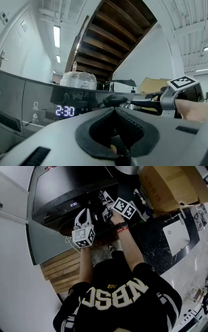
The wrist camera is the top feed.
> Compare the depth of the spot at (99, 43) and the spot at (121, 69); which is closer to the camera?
the spot at (99, 43)
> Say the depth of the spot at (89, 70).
2.01 m
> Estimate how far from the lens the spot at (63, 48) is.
2.82 m
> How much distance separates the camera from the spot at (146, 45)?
1.34 m
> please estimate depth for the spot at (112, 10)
0.85 m
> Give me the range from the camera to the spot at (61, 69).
3.91 m
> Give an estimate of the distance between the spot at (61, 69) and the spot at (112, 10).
4.13 m
